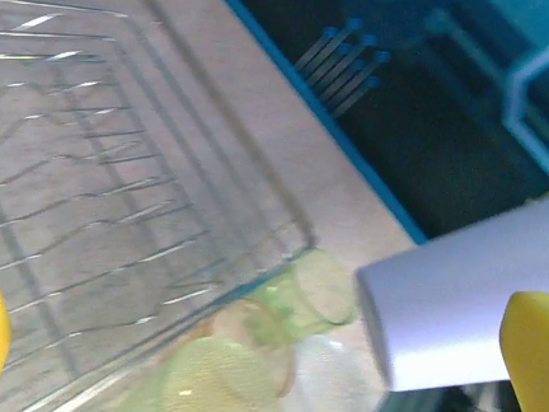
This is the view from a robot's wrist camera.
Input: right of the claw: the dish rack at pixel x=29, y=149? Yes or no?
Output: No.
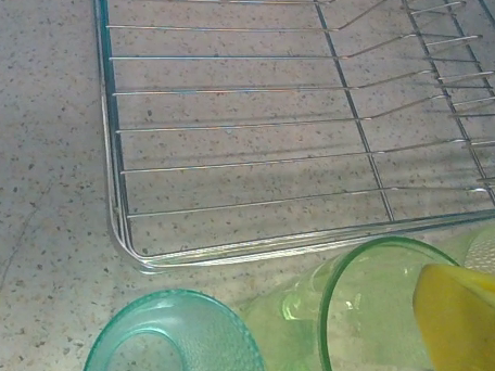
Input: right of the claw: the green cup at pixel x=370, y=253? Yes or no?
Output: Yes.
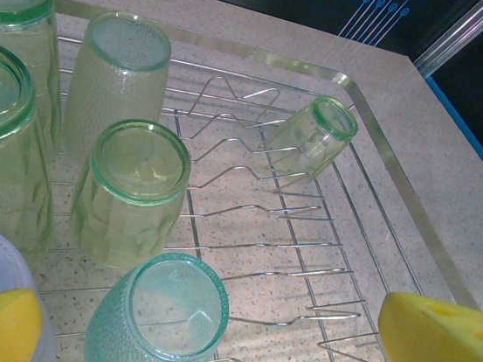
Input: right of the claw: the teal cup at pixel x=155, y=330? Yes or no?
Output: No.
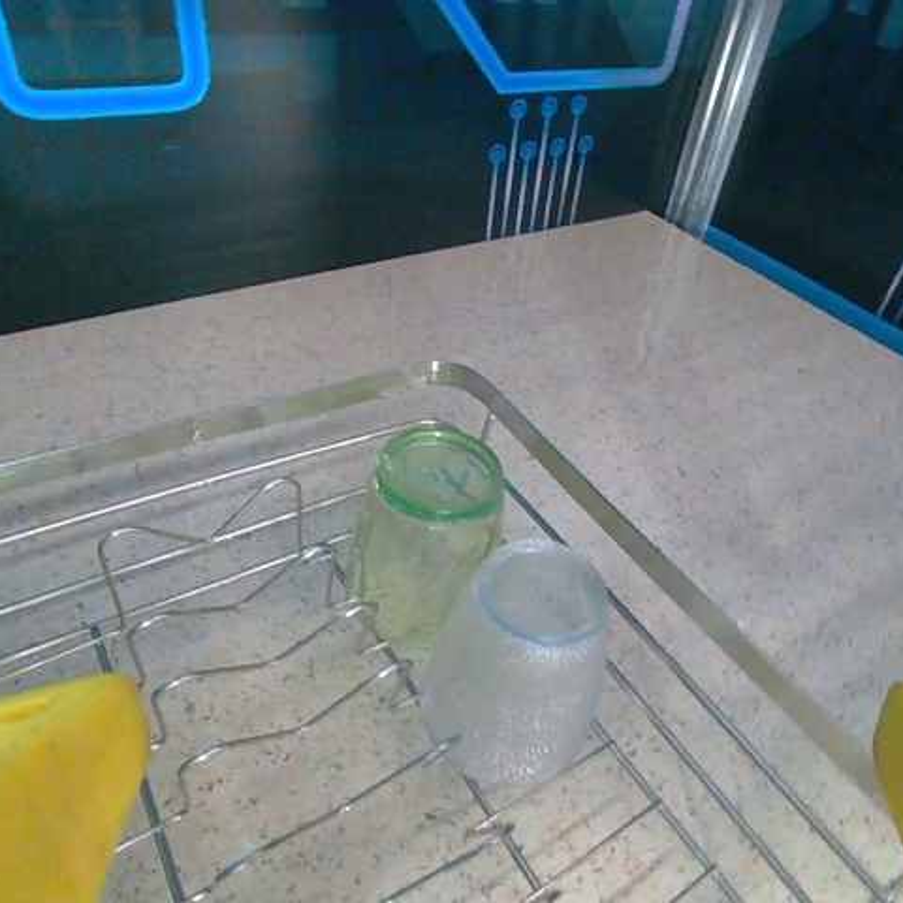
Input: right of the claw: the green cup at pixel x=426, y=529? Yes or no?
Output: No.
